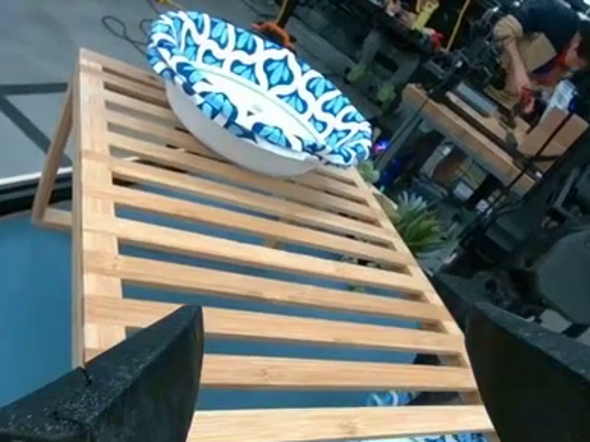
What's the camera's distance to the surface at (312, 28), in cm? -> About 449.6 cm
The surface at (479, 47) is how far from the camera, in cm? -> About 217.8 cm
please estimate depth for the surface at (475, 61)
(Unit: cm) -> About 217.8 cm
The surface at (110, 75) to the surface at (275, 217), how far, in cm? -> About 16.6 cm
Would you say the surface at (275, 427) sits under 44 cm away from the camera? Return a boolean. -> True
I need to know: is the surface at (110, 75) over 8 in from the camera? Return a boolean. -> True
